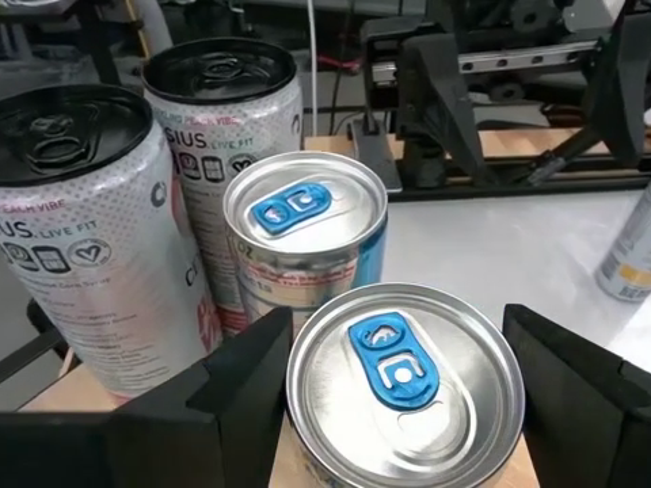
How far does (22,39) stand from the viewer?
245.9 cm

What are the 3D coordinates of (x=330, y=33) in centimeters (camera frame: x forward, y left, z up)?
(79.6, -0.9, 38.2)

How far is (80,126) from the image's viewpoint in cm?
13.1

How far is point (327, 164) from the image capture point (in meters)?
0.152

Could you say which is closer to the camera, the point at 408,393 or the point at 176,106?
the point at 408,393

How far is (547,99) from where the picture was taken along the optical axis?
2.471ft

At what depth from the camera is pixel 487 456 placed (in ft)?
0.255

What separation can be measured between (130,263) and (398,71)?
179mm

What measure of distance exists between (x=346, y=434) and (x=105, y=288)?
0.301ft

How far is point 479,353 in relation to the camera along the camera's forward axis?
93 mm

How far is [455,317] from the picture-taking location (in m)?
0.100

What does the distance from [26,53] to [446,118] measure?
10.068 feet

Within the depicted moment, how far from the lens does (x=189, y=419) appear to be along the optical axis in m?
0.055

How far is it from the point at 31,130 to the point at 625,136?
25.7cm

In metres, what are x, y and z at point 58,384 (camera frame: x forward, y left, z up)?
(0.239, 0.142, -0.075)

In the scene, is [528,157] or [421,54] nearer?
[421,54]
